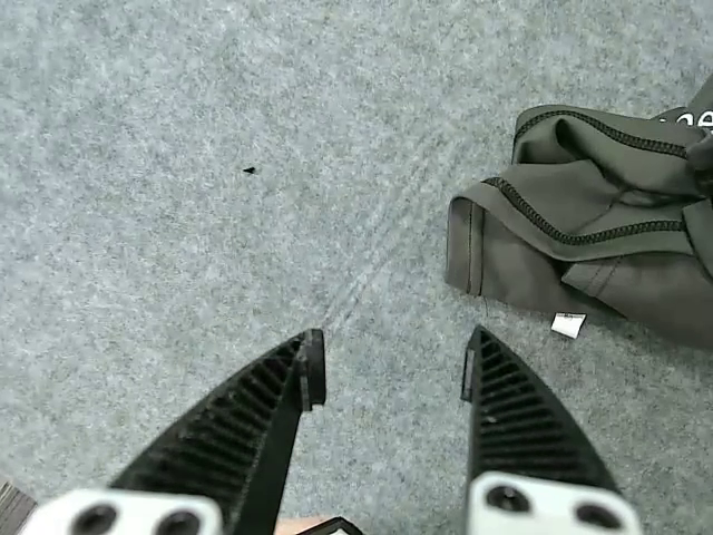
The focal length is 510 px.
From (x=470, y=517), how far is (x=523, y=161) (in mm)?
202

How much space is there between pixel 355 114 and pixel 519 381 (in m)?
0.198

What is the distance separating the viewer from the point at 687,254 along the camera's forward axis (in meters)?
0.217

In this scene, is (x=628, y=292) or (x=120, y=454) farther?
(x=120, y=454)

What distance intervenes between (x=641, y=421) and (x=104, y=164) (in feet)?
1.043

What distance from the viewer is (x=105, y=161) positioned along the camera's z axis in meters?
0.280

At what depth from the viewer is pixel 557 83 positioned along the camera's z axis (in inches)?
10.58

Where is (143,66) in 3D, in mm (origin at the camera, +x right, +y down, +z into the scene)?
(-110, -107, 279)

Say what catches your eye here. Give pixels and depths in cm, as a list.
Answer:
- small white label (568, 324): 26.6 cm

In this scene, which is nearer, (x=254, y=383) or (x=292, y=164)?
(x=254, y=383)

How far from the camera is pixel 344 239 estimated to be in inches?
10.74

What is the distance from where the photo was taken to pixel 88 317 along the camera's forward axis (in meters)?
0.280

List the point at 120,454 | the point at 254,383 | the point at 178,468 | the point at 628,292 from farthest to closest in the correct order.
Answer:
the point at 120,454, the point at 628,292, the point at 254,383, the point at 178,468

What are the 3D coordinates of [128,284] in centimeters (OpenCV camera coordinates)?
(-11.8, 1.3, 27.9)

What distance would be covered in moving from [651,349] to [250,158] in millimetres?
235

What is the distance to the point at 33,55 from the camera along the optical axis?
28.2 cm

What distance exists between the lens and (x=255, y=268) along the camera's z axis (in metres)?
0.275

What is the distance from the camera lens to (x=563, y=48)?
26.9 centimetres
